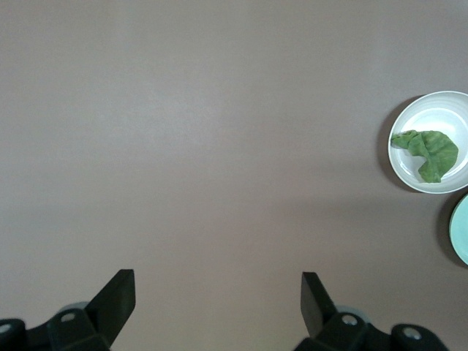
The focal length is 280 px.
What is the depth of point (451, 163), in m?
0.561
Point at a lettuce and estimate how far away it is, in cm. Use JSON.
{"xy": [433, 145], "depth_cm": 55.4}
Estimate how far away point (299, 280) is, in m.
0.628
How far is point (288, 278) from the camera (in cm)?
62.9
